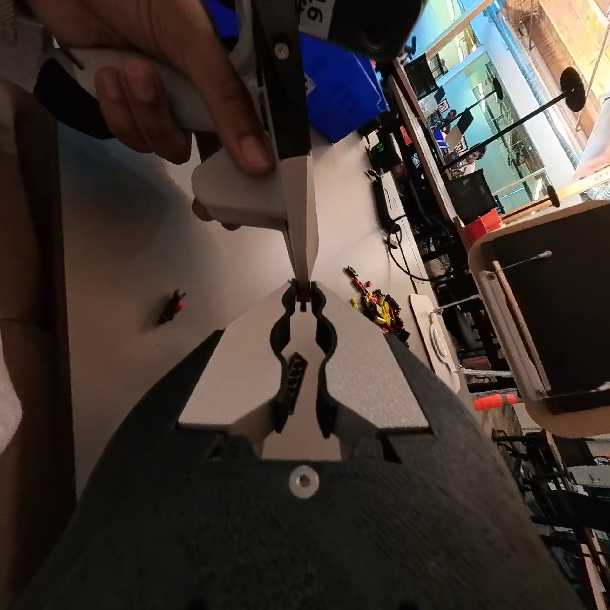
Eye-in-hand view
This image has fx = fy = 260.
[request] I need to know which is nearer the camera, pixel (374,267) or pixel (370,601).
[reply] pixel (370,601)
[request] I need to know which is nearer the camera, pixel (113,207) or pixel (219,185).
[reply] pixel (219,185)
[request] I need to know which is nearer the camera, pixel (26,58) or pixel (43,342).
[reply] pixel (43,342)
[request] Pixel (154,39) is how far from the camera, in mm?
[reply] 107
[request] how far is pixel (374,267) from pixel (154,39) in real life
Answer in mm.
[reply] 383
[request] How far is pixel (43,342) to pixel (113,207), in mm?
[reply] 83
